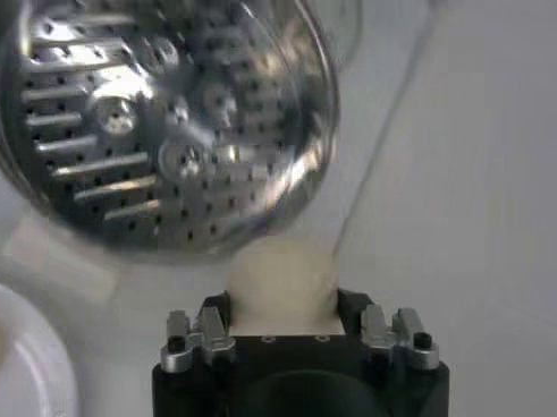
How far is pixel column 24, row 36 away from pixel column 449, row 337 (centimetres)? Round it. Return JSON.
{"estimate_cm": 71}

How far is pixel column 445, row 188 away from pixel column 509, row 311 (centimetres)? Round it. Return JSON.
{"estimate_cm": 26}

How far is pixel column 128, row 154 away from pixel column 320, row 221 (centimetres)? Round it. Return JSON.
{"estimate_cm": 32}

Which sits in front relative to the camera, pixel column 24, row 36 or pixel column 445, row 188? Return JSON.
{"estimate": "pixel column 24, row 36"}

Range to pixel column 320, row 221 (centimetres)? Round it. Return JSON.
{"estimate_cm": 58}

